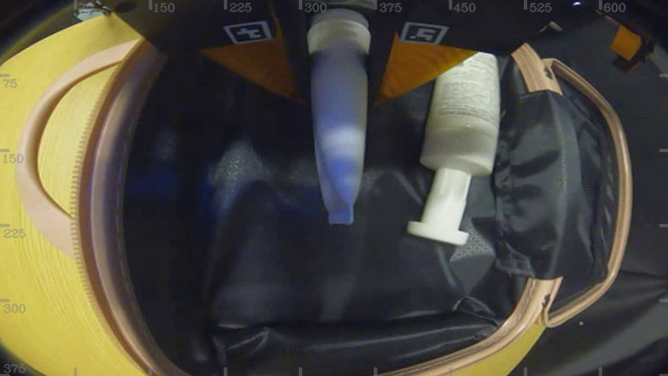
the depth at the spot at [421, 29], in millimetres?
64 mm
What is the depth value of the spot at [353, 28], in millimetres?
107 mm
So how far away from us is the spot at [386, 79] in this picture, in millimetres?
114 mm
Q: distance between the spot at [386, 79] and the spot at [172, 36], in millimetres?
102 mm
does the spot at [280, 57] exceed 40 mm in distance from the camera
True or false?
true
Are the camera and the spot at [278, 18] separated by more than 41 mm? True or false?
true
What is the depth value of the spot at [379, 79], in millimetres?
115 mm
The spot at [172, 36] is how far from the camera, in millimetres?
59 mm
